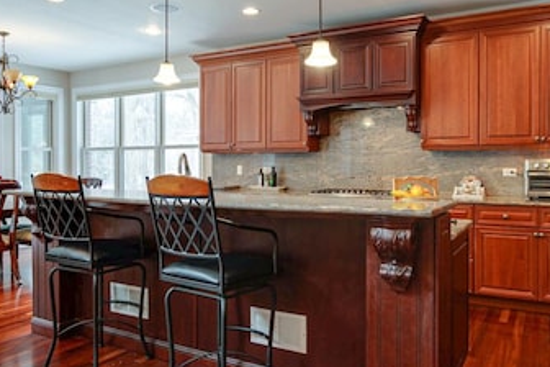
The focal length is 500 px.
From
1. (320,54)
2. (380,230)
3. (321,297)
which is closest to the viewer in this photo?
(380,230)

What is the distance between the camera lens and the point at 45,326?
3.43m

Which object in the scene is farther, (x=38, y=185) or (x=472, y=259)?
(x=472, y=259)

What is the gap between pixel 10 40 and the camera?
5541mm

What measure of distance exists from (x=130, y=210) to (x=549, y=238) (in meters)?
3.11

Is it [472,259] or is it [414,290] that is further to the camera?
[472,259]

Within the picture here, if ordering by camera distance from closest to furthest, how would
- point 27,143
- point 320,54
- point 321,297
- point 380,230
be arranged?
point 380,230 < point 321,297 < point 320,54 < point 27,143

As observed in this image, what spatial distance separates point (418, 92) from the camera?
4441mm

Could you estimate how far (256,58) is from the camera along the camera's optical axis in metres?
5.29

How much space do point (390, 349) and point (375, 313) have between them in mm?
161

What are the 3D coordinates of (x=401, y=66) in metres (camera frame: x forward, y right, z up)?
(4.40, 1.13, 1.05)

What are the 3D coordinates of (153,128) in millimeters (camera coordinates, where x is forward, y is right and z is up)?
(6800, -1666, 760)

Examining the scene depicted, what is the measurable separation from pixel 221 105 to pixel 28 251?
11.0ft

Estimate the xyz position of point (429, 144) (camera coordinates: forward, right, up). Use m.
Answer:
(4.50, 1.40, 0.35)

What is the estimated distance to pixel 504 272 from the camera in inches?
158

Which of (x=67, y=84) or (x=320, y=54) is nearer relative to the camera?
(x=320, y=54)

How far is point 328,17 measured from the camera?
15.4 feet

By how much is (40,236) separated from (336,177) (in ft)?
9.53

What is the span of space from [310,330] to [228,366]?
55 cm

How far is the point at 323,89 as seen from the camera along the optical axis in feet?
15.7

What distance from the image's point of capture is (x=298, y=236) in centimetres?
254

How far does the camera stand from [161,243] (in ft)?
8.17

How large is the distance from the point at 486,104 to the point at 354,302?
102 inches
